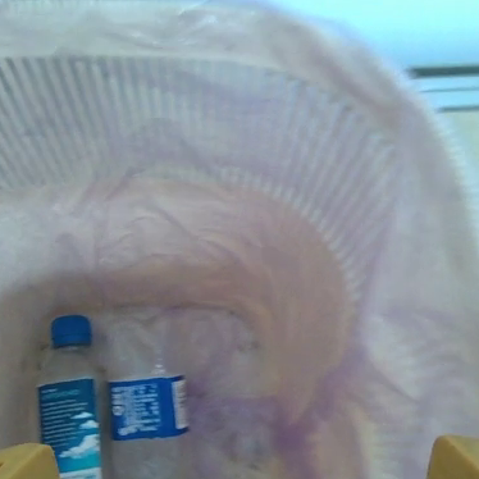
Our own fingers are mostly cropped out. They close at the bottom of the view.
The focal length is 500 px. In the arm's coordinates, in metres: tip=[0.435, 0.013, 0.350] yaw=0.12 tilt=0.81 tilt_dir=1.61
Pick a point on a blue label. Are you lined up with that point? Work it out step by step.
Blue label: pixel (146, 406)
Going straight down, the gripper lands at: (206, 461)
Error right in the picture ≈ -0.044 m
Error up in the picture ≈ 0.037 m
Picture right, in the arm's axes = (cos(yaw), sin(yaw)) = (cos(0.12), sin(0.12)) = (0.993, 0.120)
Picture up, in the arm's axes = (-sin(yaw), cos(yaw)) = (-0.120, 0.993)
Move = error right × picture right + error up × picture up = -0.044 × (0.993, 0.120) + 0.037 × (-0.120, 0.993) = (-0.048, 0.031) m
New position = tip + move = (0.435, 0.013) + (-0.048, 0.031) = (0.387, 0.044) m
Length of the move = √((-0.048)² + 0.031²) = 0.057 m
Lined up (within 0.02 m)? 0.057 ≥ 0.02, so no
